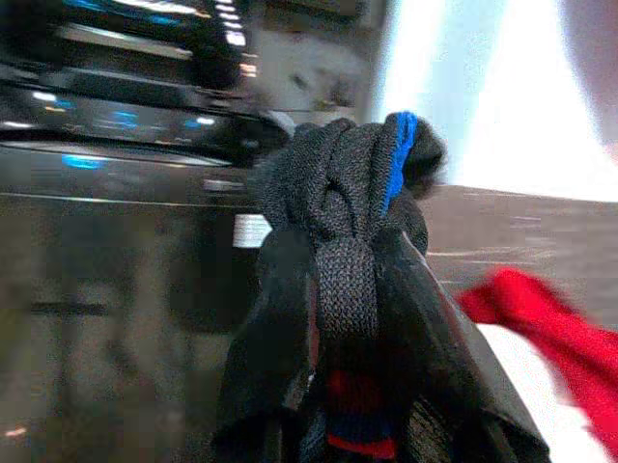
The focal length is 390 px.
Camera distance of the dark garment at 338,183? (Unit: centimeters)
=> Roughly 9.3 centimeters
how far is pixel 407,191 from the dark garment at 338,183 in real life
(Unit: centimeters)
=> Roughly 2.4 centimeters
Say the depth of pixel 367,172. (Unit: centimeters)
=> Roughly 9.8 centimeters
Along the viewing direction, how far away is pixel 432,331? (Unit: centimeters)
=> Roughly 6.0 centimeters
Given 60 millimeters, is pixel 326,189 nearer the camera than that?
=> No
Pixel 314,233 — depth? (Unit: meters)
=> Roughly 0.090 meters
